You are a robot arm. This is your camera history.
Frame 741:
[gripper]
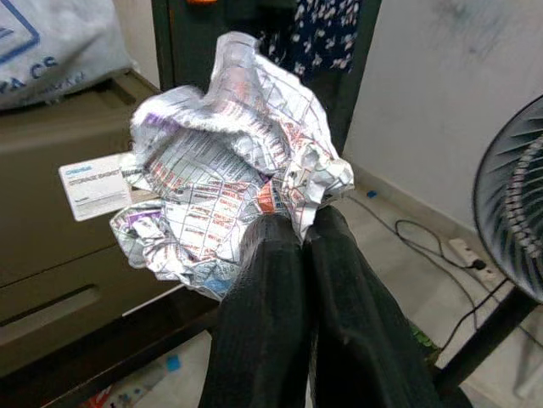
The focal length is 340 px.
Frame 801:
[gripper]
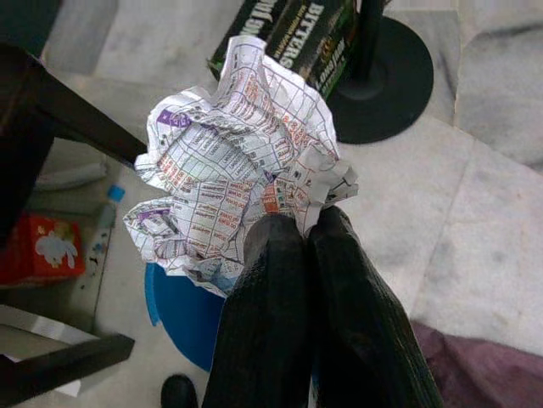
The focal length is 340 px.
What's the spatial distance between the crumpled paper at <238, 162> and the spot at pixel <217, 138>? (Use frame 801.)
11 mm.

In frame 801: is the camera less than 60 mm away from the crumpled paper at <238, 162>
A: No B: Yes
A: No

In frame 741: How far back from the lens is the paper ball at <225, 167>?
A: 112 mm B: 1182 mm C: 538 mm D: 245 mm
A: 112 mm

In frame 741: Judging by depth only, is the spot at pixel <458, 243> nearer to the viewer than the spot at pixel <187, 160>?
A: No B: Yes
A: No

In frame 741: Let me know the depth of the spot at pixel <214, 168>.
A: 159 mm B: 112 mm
B: 112 mm

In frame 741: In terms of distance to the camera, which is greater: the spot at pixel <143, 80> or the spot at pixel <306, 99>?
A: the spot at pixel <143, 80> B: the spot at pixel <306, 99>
A: the spot at pixel <143, 80>

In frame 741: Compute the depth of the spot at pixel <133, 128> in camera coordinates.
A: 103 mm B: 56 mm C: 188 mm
A: 103 mm

